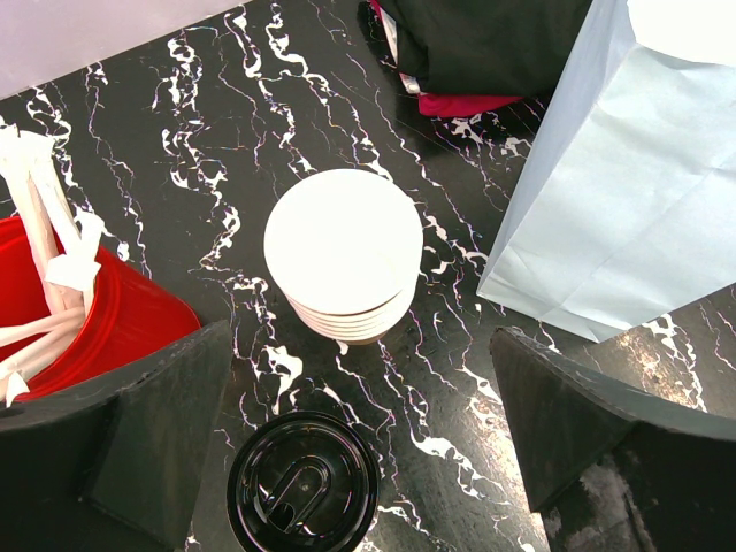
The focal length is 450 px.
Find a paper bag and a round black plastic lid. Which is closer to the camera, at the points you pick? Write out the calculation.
Paper bag: pixel (616, 235), depth ≈ 23.7 cm
Round black plastic lid: pixel (303, 488), depth ≈ 28.0 cm
Compare the depths: 23.7 < 28.0
Answer: paper bag
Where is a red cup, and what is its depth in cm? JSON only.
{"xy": [133, 319], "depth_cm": 28.1}
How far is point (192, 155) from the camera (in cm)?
45.6
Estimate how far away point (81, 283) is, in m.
0.203
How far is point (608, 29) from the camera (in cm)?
16.9
